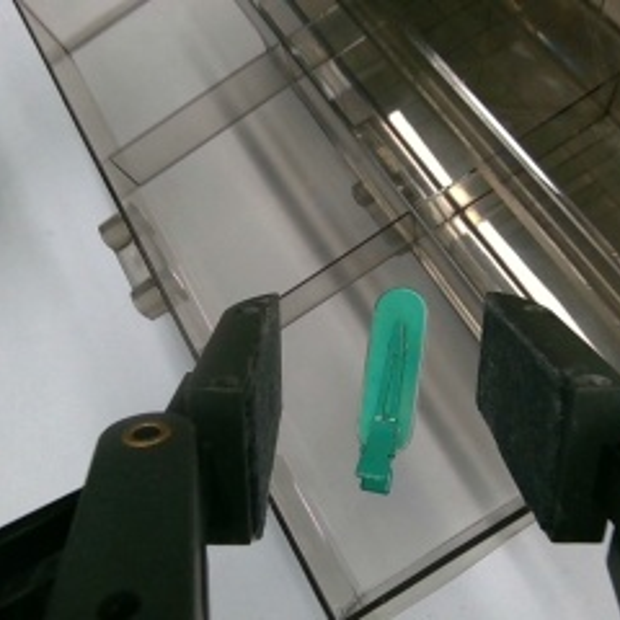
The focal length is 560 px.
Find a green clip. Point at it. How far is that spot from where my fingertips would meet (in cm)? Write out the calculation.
Where the fingertips would meet: pixel (381, 342), depth ≈ 11.2 cm
Green clip: pixel (393, 362), depth ≈ 13.9 cm
Ahead = object depth - fingertip depth = 13.9 - 11.2 = 2.7 cm
Right of the fingertips ≈ 0.5 cm
Down from the fingertips ≈ 0.7 cm
Distance = √(ahead² + right² + down²) = √(2.7² + 0.5² + 0.7²) = 2.8 cm
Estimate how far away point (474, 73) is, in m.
0.26
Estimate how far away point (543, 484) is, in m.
0.08
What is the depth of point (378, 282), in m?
0.23
